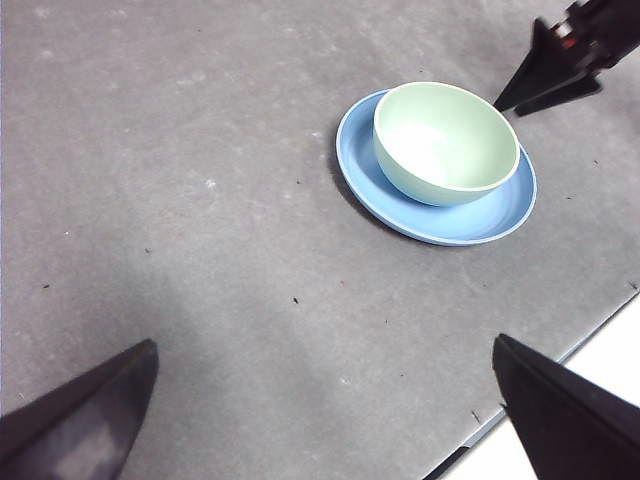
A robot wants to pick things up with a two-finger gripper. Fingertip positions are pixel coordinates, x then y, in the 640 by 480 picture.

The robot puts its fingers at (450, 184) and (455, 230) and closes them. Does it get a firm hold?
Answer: Yes

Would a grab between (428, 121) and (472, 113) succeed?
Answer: No

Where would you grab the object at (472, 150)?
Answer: [[450, 232], [451, 182]]

